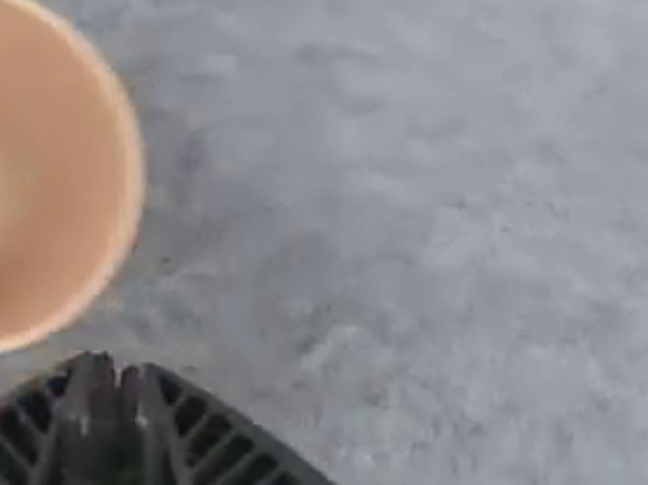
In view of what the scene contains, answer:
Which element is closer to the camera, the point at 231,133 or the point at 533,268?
the point at 231,133

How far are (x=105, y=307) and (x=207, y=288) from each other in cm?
3.5

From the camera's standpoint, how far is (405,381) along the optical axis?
364 mm

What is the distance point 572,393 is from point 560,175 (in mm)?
82

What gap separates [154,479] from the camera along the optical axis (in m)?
0.119

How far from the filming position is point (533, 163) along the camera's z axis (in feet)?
1.330

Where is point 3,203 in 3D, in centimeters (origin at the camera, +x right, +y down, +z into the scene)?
(-8.7, -1.1, 27.8)

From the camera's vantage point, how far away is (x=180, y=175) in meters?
0.329

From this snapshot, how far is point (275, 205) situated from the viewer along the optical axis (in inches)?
13.62

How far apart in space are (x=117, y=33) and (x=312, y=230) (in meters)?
0.092

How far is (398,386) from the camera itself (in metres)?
0.363

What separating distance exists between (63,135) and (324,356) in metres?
0.143

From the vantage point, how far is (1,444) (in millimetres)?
110

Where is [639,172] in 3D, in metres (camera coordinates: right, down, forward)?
(0.124, -0.028, 0.433)

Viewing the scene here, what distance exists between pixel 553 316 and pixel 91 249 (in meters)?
0.228

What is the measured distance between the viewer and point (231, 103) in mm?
342

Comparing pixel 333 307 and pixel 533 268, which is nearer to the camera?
pixel 333 307

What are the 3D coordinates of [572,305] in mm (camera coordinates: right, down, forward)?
(92, 23, 406)

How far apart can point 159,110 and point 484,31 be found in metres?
0.138

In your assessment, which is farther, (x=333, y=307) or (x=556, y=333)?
(x=556, y=333)

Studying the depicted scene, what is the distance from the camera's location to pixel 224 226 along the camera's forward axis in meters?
0.335
